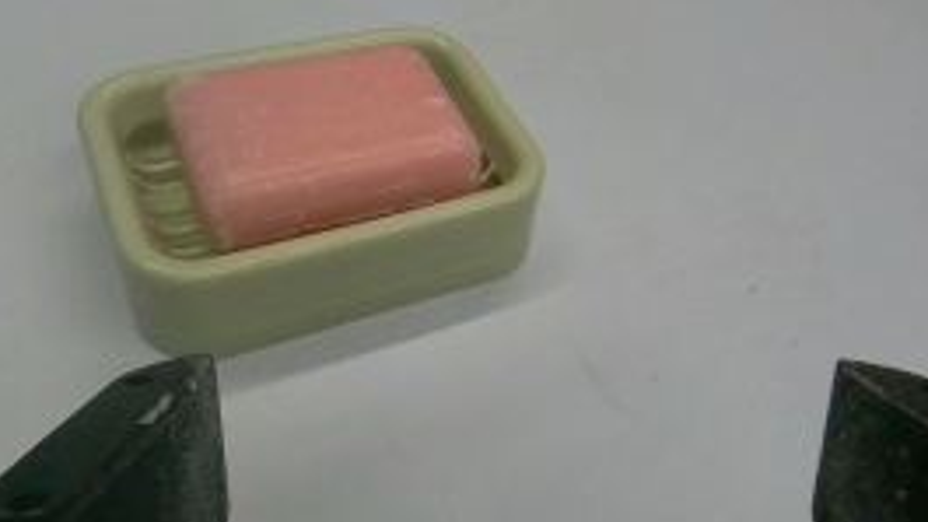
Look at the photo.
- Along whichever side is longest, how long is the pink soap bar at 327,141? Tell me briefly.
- 2.9in.
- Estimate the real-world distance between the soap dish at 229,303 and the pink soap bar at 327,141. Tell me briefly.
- roughly 1.9in
